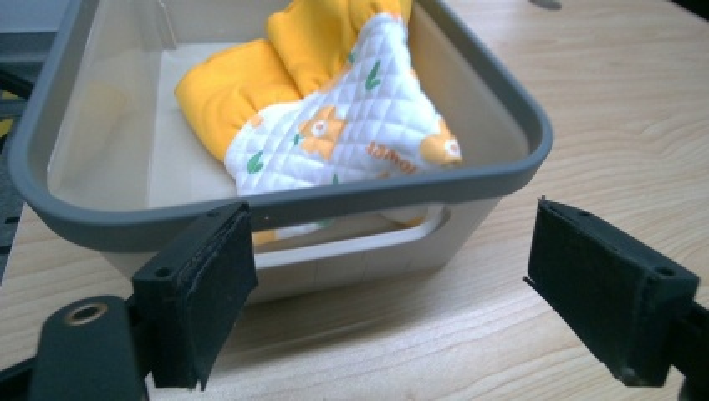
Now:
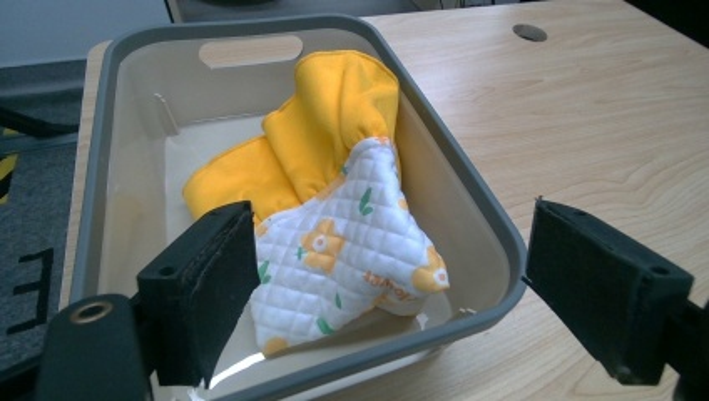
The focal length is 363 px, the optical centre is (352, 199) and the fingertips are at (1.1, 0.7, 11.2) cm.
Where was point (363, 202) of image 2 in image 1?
[369, 79]
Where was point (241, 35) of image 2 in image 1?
out of view
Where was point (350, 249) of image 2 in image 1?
[352, 128]
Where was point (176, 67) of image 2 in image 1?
out of view
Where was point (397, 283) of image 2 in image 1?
[403, 154]
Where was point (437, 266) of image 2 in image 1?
[448, 138]
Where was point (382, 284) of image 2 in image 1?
[386, 157]
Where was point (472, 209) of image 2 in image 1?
[487, 98]
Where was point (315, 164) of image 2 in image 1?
[319, 60]
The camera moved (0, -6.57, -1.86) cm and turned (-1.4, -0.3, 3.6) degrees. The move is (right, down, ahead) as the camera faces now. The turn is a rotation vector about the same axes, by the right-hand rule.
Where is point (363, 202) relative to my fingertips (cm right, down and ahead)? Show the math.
In image 1: (369, 79)
Lens distortion: small
Without the rotation = (369, 79) rotated by (1.4, 0.3, -3.6) degrees = (363, 68)
Shift in y = 68 - 202 = -134 px
Pixels from centre = 68 - 199 = -131 px
Depth = (focal length * move down - pixels from centre * move ahead) / shift = (363 * (-6.57) - (-131) * (-1.86)) / (-134) = (-2384.91 - 243.66) / (-134) = -2628.57 / (-134) = 19.6 cm
Right of the camera = (x - centre x) * depth / focal length = (363 - 352) * 19.6 / 363 = 0.6 cm
Down from the camera = (y - centre y) * depth / focal length = (202 - 199) * 19.6 / 363 = 0.2 cm
From the fingertips = (right, down, depth) - fingertips = (0.6, 0.2, 19.6) - (1.1, 0.7, 11.2) = (-0.5, -0.5, 8.4) cm
Would the fingertips close on that exact spot? no
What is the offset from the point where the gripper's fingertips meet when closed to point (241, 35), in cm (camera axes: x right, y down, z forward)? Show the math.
In image 1: out of view, so can't triangulate
Estimated depth ~ 28.2 cm
Right of the camera = (x - centre x) * depth / focal length = (241 - 352) * 28.2 / 363 = -8.6 cm
Down from the camera = (y - centre y) * depth / focal length = (35 - 199) * 28.2 / 363 = -12.7 cm
From the fingertips = (right, down, depth) - fingertips = (-8.6, -12.7, 28.2) - (1.1, 0.7, 11.2) = (-9.7, -13.4, 17.0) cm
Would the fingertips close on that exact spot? no
